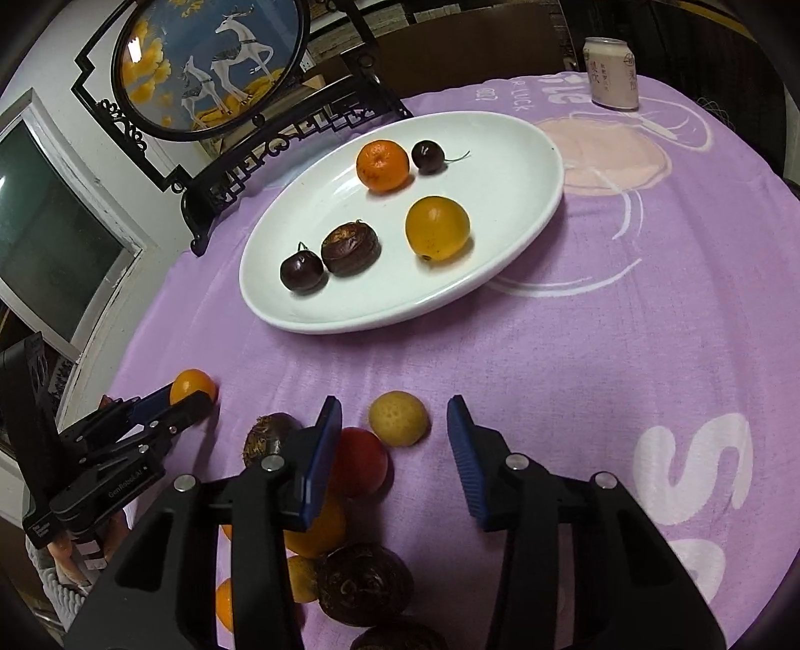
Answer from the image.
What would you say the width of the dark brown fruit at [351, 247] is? 0.038 metres.
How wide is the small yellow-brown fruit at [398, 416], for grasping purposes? 0.025 metres.
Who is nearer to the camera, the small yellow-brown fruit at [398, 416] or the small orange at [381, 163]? The small yellow-brown fruit.
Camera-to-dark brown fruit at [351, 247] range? 0.188 metres.
